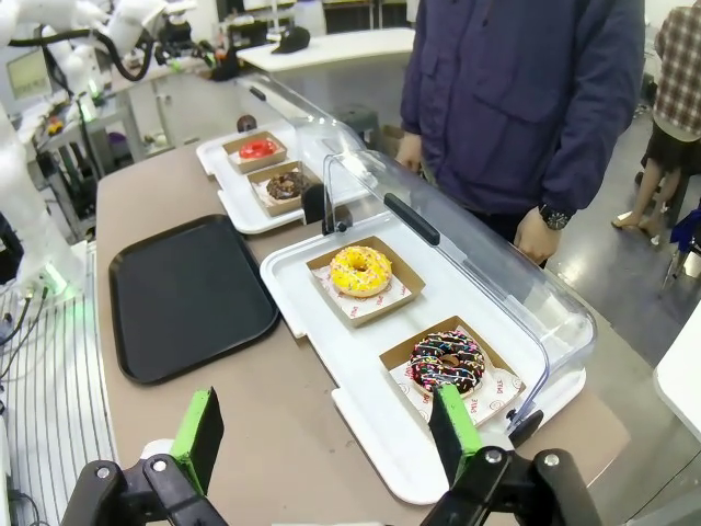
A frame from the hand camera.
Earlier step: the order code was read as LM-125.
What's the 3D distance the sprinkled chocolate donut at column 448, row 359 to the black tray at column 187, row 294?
Looks like 422 mm.
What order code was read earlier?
LM-125
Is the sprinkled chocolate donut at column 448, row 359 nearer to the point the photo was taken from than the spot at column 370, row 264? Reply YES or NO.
YES
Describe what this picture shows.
A two-fingered gripper with green tips is over a table with a black tray and donuts in cardboard boxes on white trays, while a person in a dark blue jacket stands on the far side.
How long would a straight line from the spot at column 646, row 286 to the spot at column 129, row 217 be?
I get 2204 mm.
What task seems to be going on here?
A robot seems to be getting ready to pick up or serve donuts.
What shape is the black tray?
Rectangle with rounded corners
